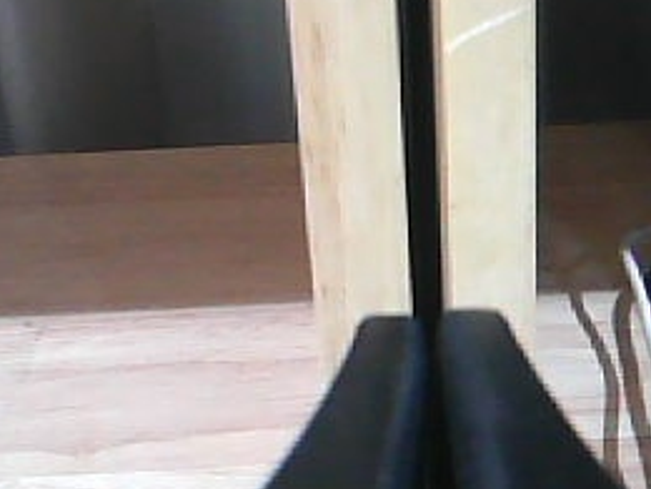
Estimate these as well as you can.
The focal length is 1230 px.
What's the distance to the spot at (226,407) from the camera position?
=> 14.8 inches.
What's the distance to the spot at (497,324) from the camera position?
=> 4.5 inches.
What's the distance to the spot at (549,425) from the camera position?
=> 3.7 inches.
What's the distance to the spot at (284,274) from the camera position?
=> 17.1 inches.
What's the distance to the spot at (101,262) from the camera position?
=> 17.8 inches.
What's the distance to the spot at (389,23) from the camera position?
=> 6.3 inches.
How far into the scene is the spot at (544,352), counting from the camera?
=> 15.8 inches.
